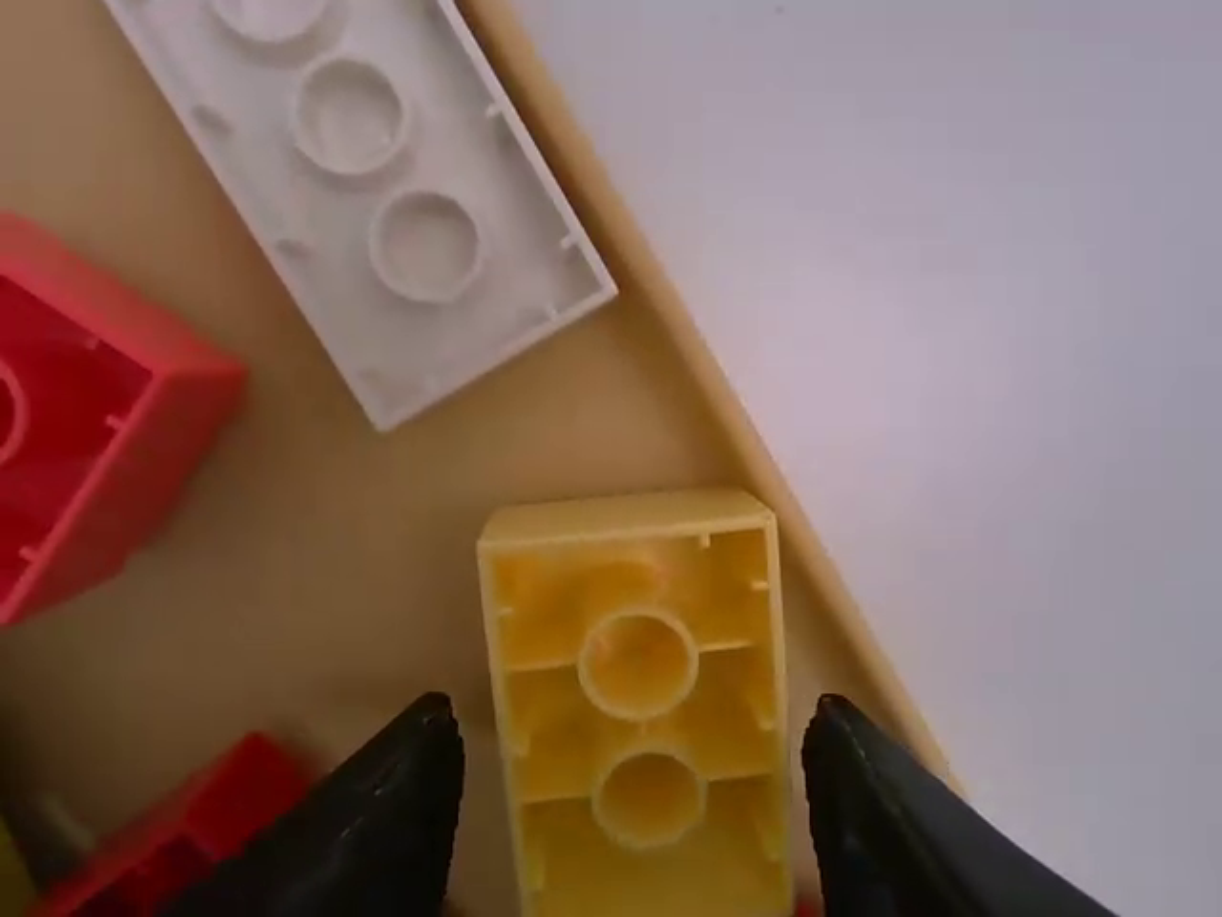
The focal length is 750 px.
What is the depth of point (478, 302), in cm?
8.6
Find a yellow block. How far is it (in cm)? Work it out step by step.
Location: (640, 669)
Edges: (499, 716), (783, 701)
Span in the image = sqrt((783 - 499)^2 + (716 - 701)^2) = 284 px
Real span ≈ 3.1 cm
Depth = focal length * real span / span in the image = 750 * 3.1 / 284 = 8.2 cm
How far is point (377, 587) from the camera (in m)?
0.10
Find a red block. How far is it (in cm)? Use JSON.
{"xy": [96, 421], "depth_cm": 7.8}
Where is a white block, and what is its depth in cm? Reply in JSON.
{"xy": [361, 182], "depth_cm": 8.4}
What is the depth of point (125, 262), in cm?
9.2
